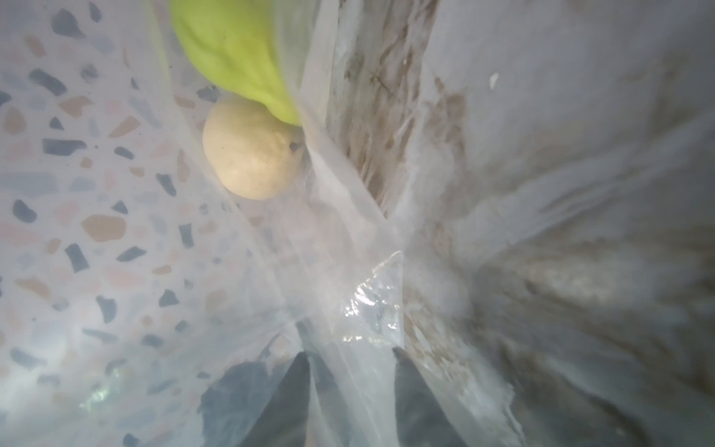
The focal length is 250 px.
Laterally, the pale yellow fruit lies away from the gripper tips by 7.4 cm left.
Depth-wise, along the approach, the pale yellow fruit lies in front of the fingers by 12.4 cm.
